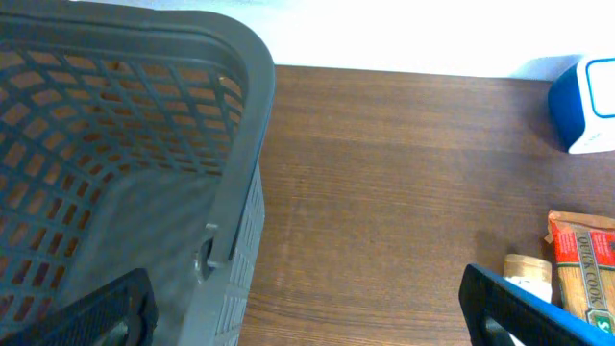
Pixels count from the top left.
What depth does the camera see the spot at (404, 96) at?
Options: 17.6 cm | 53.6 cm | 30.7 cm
53.6 cm
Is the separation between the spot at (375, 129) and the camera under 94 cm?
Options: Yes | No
Yes
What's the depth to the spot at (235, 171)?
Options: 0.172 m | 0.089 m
0.172 m
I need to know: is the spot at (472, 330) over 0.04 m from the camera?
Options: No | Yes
Yes
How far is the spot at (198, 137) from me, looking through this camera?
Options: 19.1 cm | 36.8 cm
36.8 cm
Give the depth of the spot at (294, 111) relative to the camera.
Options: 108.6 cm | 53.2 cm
53.2 cm
